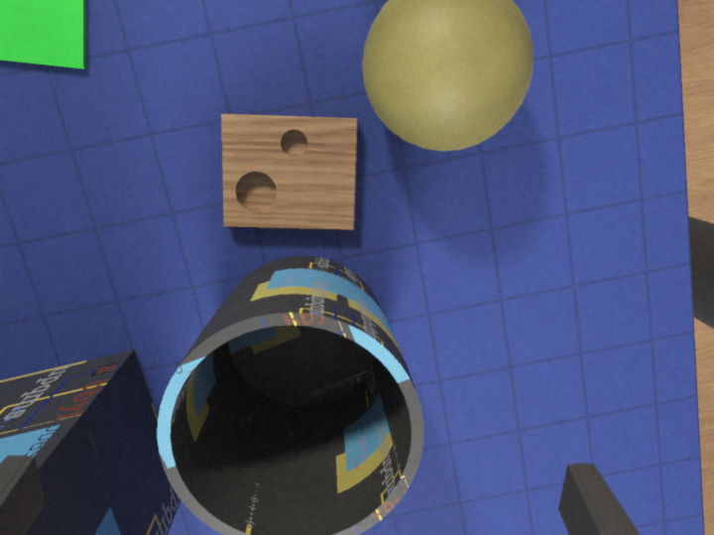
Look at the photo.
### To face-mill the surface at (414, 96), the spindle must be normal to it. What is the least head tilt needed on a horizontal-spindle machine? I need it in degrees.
53

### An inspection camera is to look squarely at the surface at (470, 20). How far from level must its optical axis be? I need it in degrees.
67

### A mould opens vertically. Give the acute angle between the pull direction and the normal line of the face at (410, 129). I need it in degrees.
62

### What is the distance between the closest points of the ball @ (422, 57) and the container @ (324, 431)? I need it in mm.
68

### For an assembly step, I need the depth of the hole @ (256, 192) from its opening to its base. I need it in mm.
8

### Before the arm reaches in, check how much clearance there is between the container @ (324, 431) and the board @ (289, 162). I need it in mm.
15

